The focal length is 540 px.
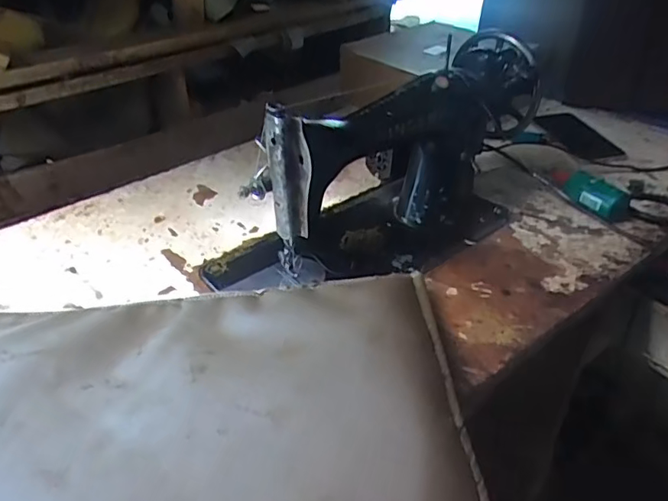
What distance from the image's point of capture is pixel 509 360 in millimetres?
499

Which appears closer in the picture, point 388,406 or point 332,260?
point 388,406

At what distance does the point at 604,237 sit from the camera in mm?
662

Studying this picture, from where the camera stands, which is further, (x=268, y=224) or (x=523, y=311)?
(x=268, y=224)

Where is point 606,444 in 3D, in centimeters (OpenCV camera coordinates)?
(59.4, 42.2, 117.1)

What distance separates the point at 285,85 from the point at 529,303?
2.132ft

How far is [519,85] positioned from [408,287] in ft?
0.94

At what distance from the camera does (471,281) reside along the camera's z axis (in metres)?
0.60

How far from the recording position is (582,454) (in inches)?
46.49

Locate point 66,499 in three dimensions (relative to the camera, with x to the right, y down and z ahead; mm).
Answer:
(-174, 162, 350)

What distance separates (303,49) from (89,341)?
26.29 inches

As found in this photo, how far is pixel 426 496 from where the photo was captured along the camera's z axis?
361 mm

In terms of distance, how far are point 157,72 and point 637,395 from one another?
1.11 m

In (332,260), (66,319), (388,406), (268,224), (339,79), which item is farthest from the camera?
(339,79)

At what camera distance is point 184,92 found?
0.88 meters

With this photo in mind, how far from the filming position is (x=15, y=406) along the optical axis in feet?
1.38

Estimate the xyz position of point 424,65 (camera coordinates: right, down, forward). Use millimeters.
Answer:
(175, -358, 1037)

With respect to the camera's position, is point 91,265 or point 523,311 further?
point 91,265

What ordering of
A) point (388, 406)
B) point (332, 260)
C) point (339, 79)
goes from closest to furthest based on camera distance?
point (388, 406) → point (332, 260) → point (339, 79)

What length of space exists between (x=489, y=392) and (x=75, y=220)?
0.56m

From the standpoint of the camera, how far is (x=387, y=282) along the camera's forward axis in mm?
537

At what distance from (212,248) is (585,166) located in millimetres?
561

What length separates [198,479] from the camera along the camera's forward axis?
0.36 m
